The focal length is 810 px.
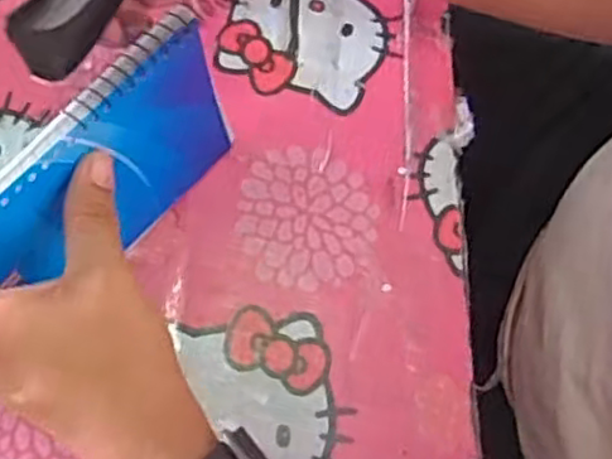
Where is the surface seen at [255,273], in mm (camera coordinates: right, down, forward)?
(-22, 19, 350)

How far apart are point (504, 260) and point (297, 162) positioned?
15.8 centimetres

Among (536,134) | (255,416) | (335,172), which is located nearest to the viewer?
(255,416)

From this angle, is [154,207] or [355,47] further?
[355,47]

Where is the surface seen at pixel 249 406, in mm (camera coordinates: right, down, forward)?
(-23, 71, 329)

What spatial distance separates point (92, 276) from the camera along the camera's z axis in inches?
10.59

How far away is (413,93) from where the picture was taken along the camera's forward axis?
0.390m

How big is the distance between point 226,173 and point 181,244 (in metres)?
0.039

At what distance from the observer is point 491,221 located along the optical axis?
0.470 meters

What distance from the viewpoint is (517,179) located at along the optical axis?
0.470 metres

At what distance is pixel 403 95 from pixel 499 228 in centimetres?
12.0

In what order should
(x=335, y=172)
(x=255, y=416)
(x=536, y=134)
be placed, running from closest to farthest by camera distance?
(x=255, y=416), (x=335, y=172), (x=536, y=134)

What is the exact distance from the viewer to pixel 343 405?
33.4cm

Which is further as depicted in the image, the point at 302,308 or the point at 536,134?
the point at 536,134

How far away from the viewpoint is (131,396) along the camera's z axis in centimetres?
25.7

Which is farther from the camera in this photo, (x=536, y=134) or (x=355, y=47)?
(x=536, y=134)

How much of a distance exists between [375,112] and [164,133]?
0.357 feet

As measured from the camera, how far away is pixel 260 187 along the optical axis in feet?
1.196

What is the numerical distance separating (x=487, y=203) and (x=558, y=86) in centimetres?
8.0

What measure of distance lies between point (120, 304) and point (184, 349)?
0.235 feet

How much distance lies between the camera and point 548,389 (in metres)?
0.411

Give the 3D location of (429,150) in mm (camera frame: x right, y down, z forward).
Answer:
(57, -37, 380)

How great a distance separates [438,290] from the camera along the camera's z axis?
355mm
